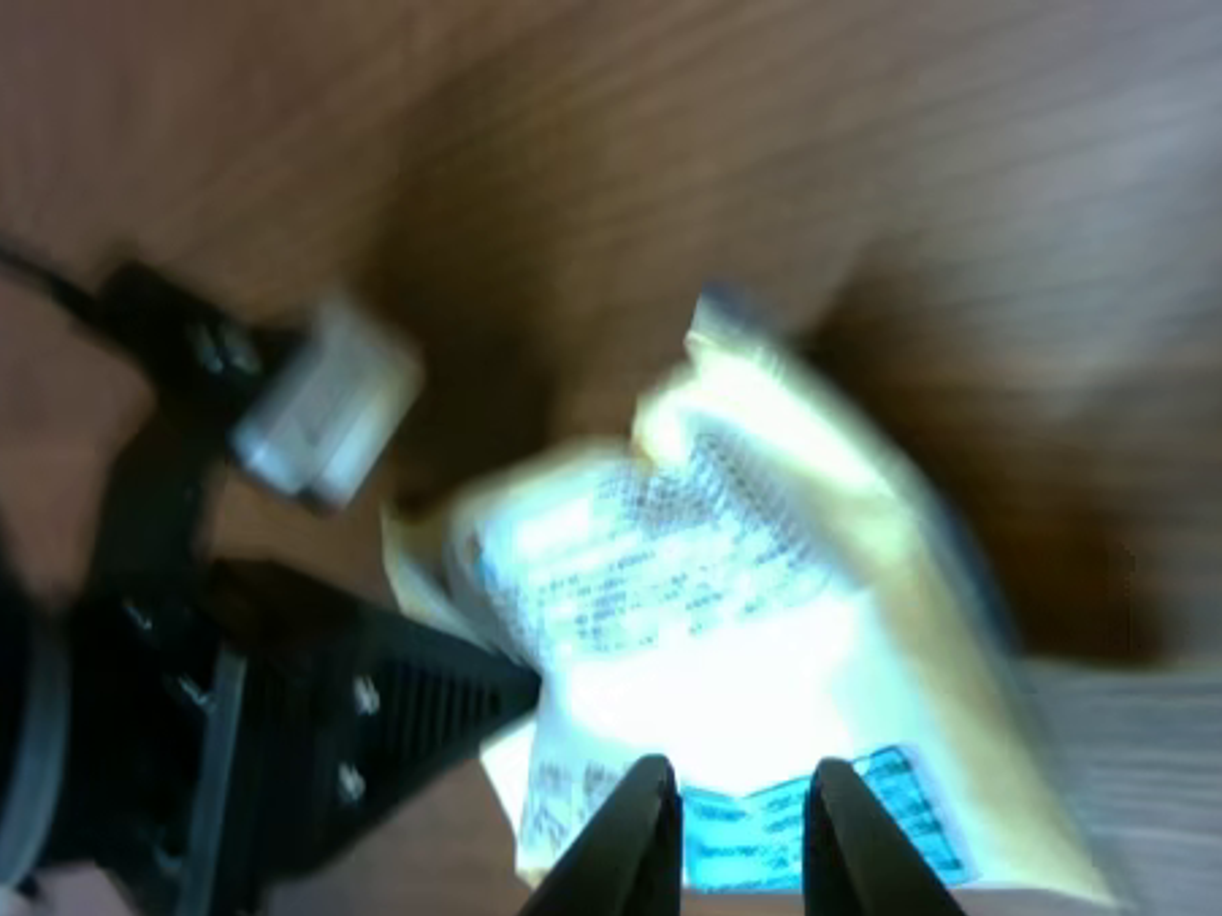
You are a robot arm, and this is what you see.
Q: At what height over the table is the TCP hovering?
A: The tips are 12.1 centimetres up.
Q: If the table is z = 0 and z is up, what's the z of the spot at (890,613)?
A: Its height is 3.7 centimetres.
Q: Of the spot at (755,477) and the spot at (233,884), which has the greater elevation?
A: The spot at (233,884) is higher.
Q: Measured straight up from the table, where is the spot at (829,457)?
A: It's 3.1 centimetres up.
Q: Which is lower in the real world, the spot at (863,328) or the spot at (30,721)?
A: The spot at (863,328) is lower.
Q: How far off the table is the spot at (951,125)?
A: It's 0.0 centimetres up.
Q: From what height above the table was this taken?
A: The camera is at 19.0 centimetres.
